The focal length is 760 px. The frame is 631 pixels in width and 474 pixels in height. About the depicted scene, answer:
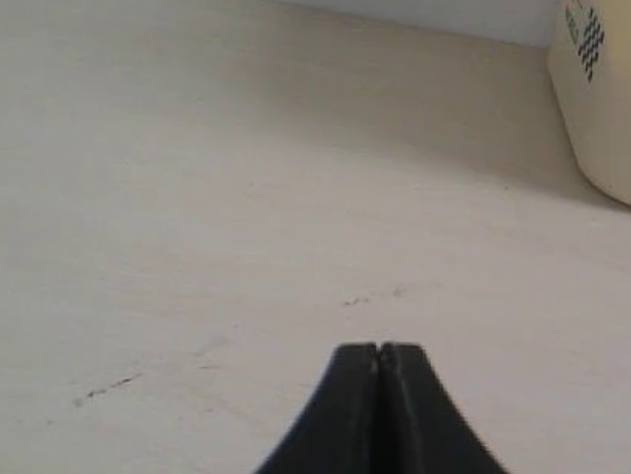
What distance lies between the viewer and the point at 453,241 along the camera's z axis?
1.399 feet

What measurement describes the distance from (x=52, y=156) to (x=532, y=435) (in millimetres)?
304

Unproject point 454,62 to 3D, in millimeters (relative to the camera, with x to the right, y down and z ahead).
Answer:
(112, -141, 606)

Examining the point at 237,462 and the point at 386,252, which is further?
the point at 386,252

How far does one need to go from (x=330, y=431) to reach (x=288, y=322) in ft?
0.916

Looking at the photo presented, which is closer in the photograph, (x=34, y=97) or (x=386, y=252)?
(x=386, y=252)

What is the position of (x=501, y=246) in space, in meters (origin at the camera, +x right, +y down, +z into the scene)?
(0.105, 0.005, 0.427)

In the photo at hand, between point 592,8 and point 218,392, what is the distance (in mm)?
342

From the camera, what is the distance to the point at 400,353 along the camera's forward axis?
11.1cm

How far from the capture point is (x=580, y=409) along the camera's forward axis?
1.120 ft

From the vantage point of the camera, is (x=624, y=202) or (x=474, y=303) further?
(x=624, y=202)

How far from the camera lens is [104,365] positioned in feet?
1.113

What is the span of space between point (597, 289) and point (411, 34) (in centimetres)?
31.7

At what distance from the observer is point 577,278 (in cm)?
41.1

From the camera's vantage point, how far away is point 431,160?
490 mm

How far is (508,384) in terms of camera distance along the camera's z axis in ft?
1.145

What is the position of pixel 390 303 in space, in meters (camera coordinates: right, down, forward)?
(0.038, 0.034, 0.384)

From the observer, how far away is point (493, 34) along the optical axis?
2.141 ft

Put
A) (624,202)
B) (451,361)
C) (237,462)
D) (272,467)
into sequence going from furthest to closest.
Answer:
(624,202), (451,361), (237,462), (272,467)

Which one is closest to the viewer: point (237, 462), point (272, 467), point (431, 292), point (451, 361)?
point (272, 467)

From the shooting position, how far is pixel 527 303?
1.287ft

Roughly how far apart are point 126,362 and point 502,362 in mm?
170

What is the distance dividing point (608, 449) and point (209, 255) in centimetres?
21.1
